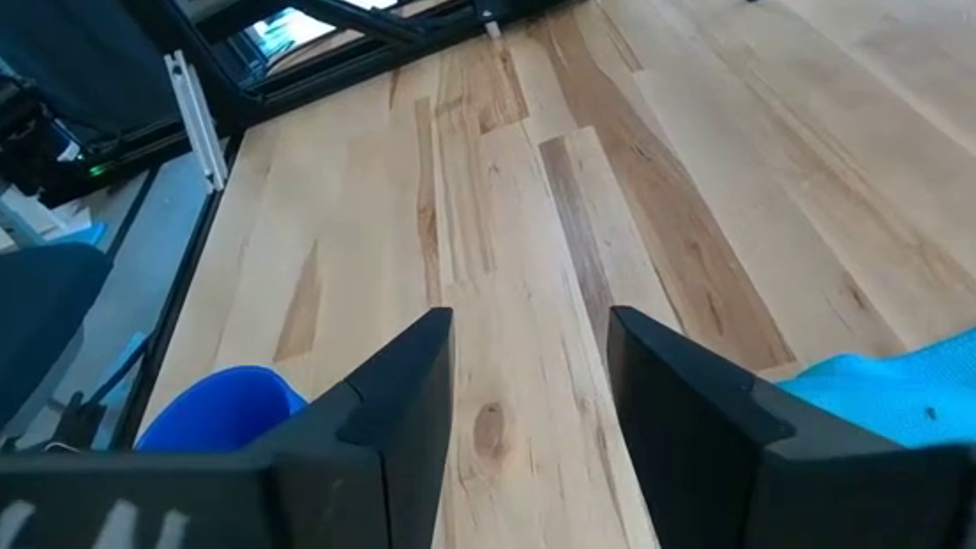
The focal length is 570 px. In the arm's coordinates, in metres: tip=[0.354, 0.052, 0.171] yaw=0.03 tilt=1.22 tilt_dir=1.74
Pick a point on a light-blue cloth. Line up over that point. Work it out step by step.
Light-blue cloth: pixel (950, 392)
Going straight down, the gripper lands: below the picture
Error right in the picture ≈ 0.125 m
Error up in the picture ≈ 0.056 m
Picture right, in the arm's axes = (cos(yaw), sin(yaw)) = (cos(0.03), sin(0.03)) = (1.000, 0.030)
Picture up, in the arm's axes = (-sin(yaw), cos(yaw)) = (-0.030, 1.000)
Move = error right × picture right + error up × picture up = 0.125 × (1.000, 0.030) + 0.056 × (-0.030, 1.000) = (0.123, 0.060) m
Goal = tip + move = (0.354, 0.052) + (0.123, 0.060) = (0.477, 0.112) m
Distance to move = √(0.123² + 0.060²) = 0.137 m
Lined up before the move (within 0.02 m)? 0.137 ≥ 0.02, so no
